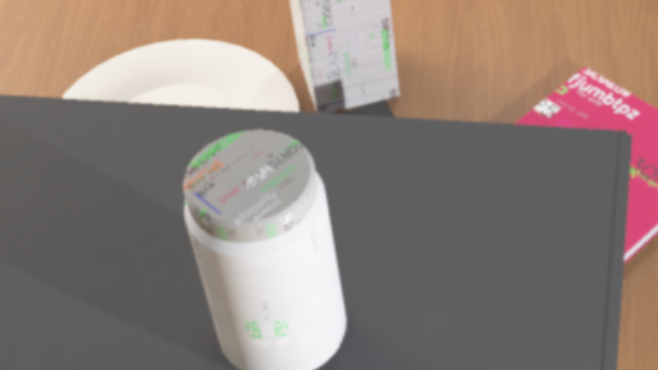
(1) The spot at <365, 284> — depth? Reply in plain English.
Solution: 83.4 centimetres, roughly.
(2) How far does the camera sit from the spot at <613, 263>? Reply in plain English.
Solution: 82.4 centimetres or so.
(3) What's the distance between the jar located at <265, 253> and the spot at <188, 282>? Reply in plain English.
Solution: About 14.9 centimetres.
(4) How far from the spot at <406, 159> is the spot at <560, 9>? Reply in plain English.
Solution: 50.8 centimetres
